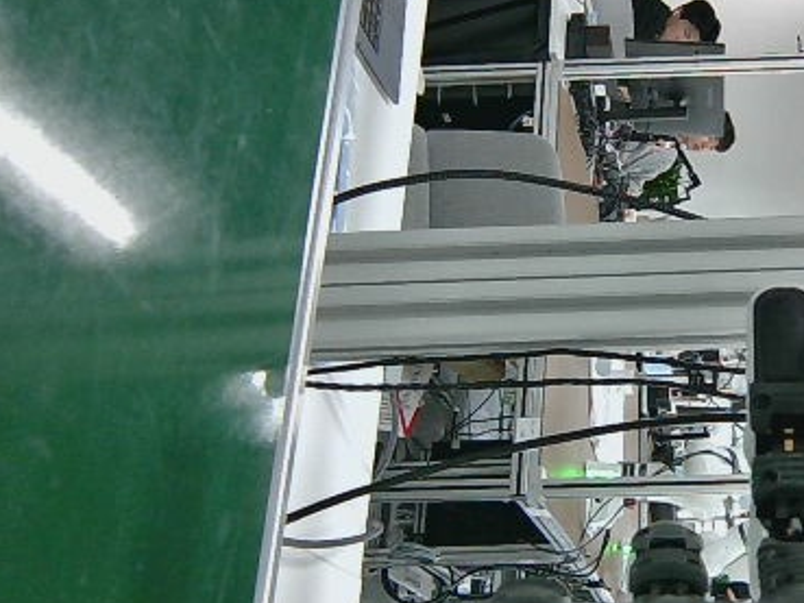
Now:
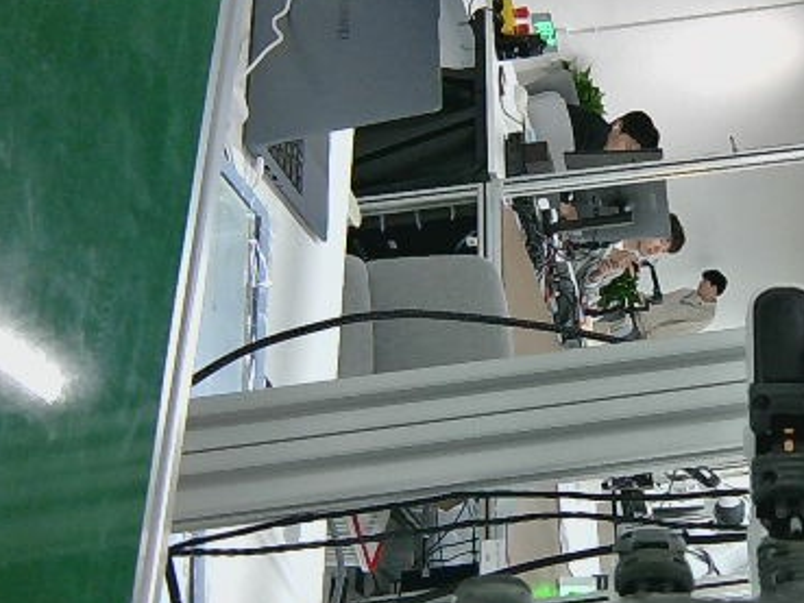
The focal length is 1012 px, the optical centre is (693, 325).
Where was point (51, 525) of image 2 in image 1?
[223, 324]
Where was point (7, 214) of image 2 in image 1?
[199, 15]
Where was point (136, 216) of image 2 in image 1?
[294, 37]
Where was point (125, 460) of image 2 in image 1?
[279, 274]
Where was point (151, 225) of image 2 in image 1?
[305, 48]
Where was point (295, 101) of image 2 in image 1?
out of view
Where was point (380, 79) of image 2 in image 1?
out of view
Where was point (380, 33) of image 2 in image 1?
out of view
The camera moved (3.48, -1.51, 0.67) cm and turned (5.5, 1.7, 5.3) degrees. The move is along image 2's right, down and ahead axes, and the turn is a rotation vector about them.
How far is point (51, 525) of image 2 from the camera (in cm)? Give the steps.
Match in image 1: (223, 324)
Lens distortion: small
With the camera's turn undone = (223, 324) rotated by (-5.5, -1.7, -5.3) degrees = (189, 468)
Disparity in x = 189 - 51 = 138 px
Pixels from centre = 189 - 693 = -504 px
Depth = (focal length * move right - pixels from centre * move ahead) / disparity = (1012 * 3.48 - (-504) * 0.67) / 138 = (3521.76 - (-337.68)) / 138 = 3859.44 / 138 = 28.0 cm
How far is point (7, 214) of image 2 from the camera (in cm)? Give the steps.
Match in image 1: (199, 15)
Lens distortion: small
With the camera's turn undone = (199, 15) rotated by (-5.5, -1.7, -5.3) degrees = (151, 162)
Disparity in x = 151 - 7 = 144 px
Pixels from centre = 151 - 693 = -542 px
Depth = (focal length * move right - pixels from centre * move ahead) / disparity = (1012 * 3.48 - (-542) * 0.67) / 144 = (3521.76 - (-363.14)) / 144 = 3884.9 / 144 = 27.0 cm
